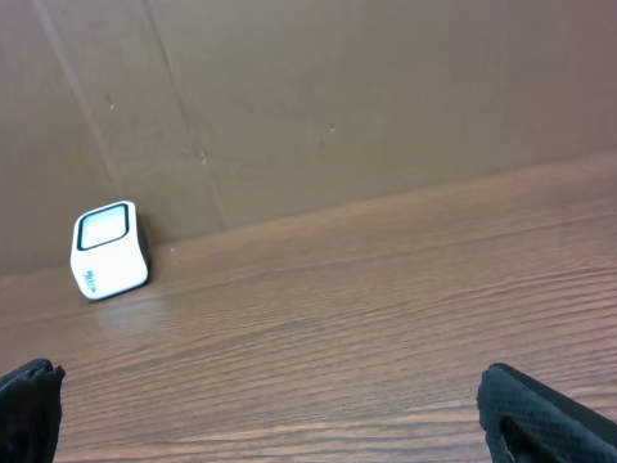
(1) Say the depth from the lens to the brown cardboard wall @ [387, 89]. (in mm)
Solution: 558 mm
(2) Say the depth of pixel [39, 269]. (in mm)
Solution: 683 mm
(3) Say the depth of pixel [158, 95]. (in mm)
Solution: 561 mm
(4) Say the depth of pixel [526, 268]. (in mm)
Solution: 407 mm
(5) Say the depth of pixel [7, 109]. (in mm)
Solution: 570 mm
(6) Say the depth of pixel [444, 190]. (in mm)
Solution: 599 mm
